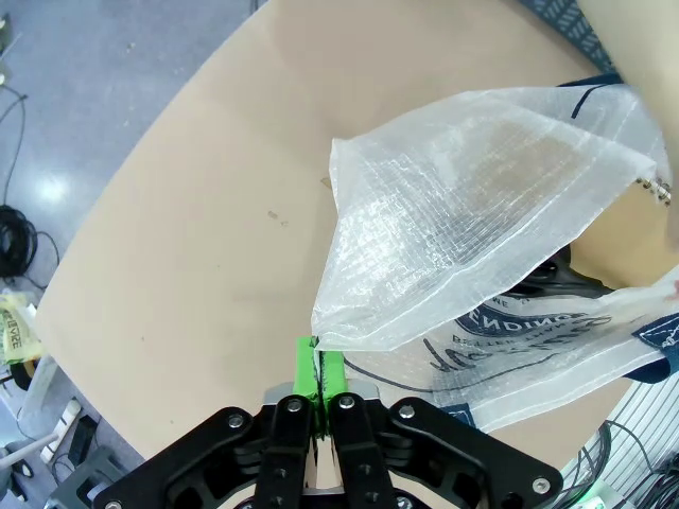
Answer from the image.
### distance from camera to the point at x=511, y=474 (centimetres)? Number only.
7.4

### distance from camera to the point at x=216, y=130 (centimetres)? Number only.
35.6

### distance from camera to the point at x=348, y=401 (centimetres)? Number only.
10.8

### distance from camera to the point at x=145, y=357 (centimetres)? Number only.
36.7

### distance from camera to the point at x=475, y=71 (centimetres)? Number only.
33.8

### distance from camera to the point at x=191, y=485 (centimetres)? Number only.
8.1

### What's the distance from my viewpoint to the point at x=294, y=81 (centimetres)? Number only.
35.0

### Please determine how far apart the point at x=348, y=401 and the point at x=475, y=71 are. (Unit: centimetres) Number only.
35.2

